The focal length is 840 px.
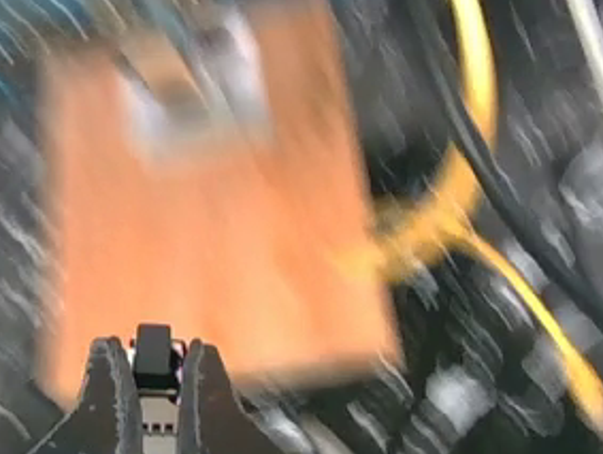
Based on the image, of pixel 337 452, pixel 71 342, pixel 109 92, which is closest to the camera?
pixel 337 452

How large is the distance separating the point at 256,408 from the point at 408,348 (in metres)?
0.102

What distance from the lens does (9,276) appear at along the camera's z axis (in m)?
0.607

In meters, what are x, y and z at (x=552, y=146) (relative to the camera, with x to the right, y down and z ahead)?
(0.163, -0.053, 0.581)

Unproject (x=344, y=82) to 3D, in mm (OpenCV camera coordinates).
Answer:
(29, -105, 625)

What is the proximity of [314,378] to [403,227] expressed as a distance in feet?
0.389

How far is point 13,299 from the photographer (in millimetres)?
597

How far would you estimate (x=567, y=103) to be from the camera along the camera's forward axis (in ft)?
1.948

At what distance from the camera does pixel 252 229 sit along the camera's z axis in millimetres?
576

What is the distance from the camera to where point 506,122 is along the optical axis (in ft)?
1.954

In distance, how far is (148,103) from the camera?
639mm

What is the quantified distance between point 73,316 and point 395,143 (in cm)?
25.6

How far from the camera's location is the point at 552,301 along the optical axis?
1.739 ft

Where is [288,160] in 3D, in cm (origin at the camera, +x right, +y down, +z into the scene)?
(-1.0, -4.6, 59.6)

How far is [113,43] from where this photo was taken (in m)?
0.286

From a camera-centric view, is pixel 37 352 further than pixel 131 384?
Yes

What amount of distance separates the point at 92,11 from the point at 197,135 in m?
0.341

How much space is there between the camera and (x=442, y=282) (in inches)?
21.65

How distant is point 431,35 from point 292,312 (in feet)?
1.016

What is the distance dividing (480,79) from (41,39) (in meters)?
0.145

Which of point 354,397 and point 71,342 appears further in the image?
point 71,342

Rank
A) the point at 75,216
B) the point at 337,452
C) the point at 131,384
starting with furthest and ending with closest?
1. the point at 75,216
2. the point at 337,452
3. the point at 131,384

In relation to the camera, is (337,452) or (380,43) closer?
(337,452)
